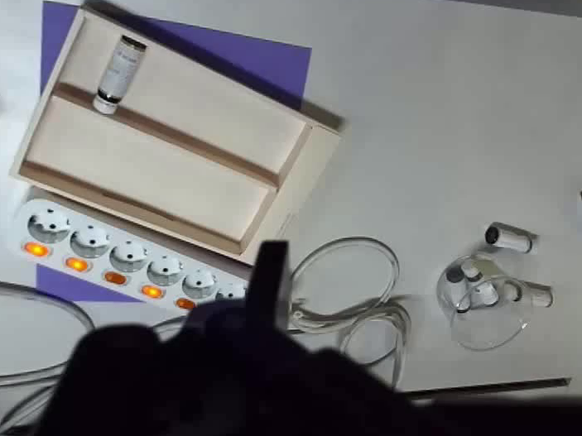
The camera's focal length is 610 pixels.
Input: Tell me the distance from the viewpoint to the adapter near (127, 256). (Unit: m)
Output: 0.678m
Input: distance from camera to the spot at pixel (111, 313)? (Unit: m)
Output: 0.736m
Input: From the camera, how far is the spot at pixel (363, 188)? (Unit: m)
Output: 0.724m
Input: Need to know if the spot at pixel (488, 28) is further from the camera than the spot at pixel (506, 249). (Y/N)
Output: N
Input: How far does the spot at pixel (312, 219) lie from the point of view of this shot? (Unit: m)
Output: 0.731m
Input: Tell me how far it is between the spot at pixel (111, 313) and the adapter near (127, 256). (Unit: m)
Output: 0.097m
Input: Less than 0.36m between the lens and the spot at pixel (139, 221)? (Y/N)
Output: N
